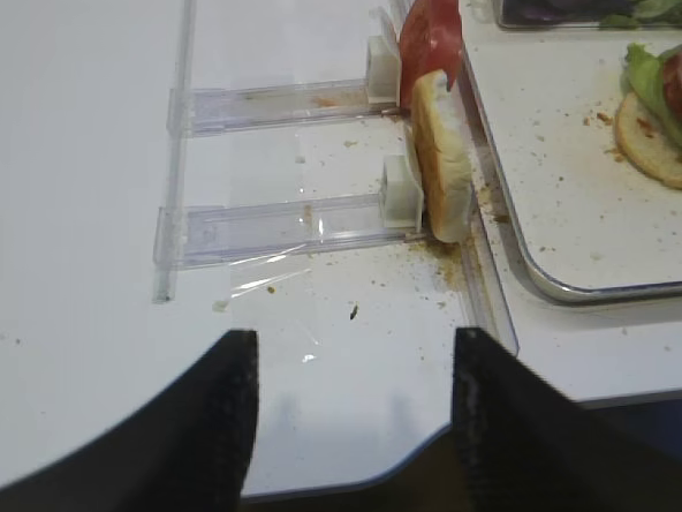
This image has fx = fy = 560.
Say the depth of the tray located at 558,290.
About 29cm from the camera.
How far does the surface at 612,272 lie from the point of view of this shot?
The surface at 612,272 sits about 31cm away.
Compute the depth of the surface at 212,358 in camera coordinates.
I'd estimate 10cm.
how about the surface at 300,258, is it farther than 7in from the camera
Yes
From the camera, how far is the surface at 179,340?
Maybe 30cm.
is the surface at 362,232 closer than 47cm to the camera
Yes
